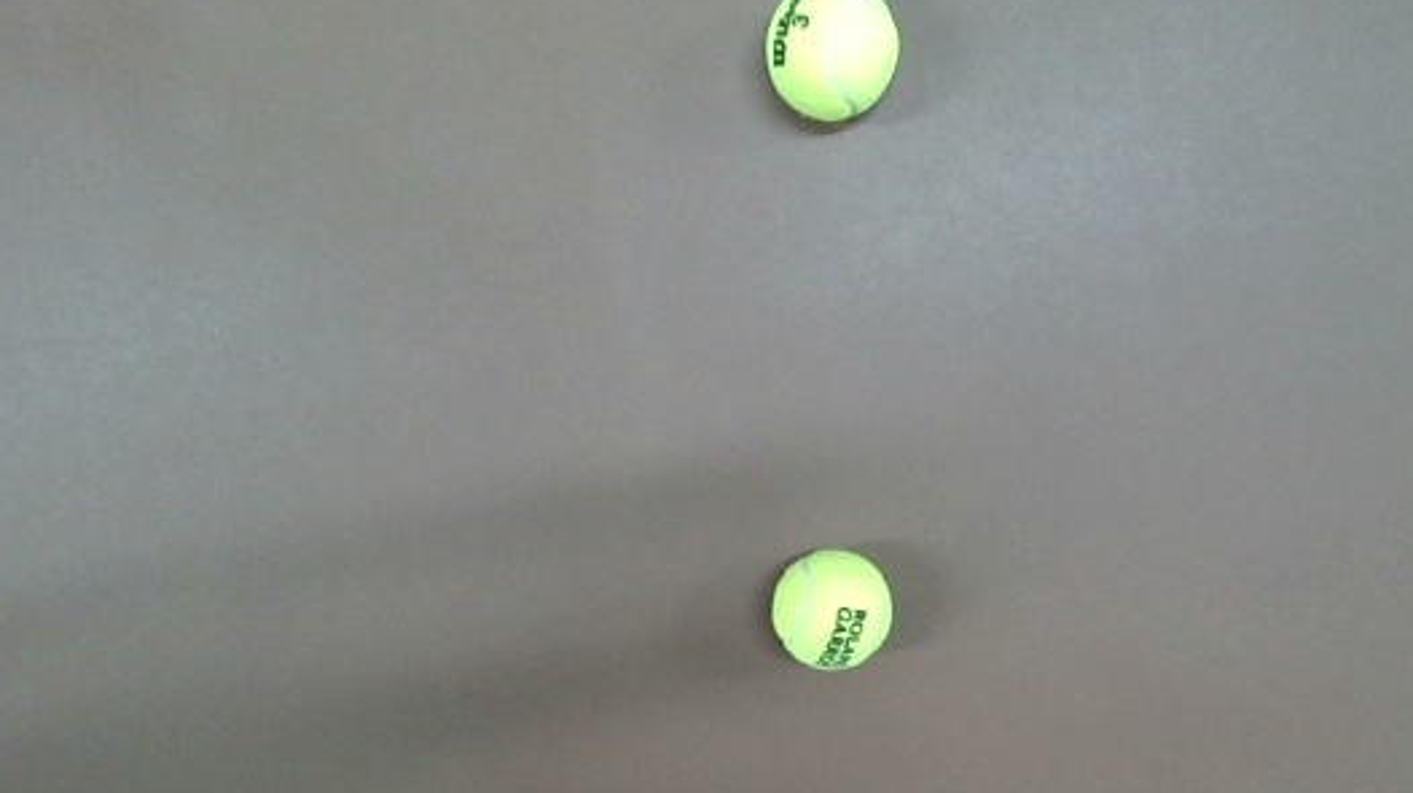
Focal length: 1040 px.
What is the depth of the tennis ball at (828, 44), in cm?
50.4
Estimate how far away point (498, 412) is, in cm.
60.7
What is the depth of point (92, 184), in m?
0.579
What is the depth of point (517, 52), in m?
0.566
